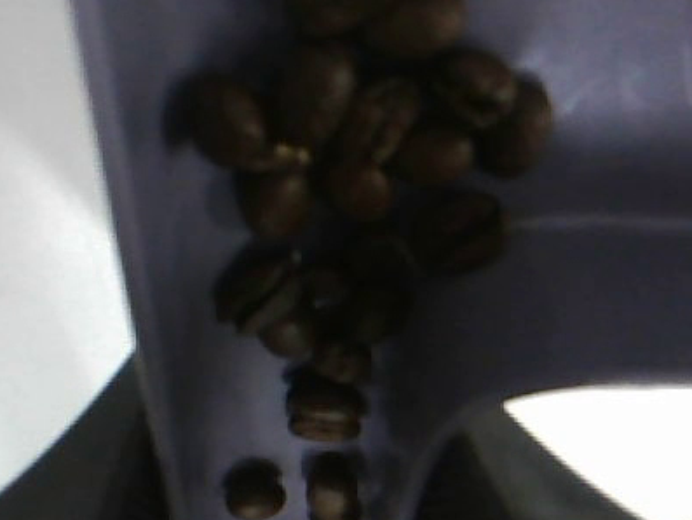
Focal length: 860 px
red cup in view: false
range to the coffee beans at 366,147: 10.5 centimeters
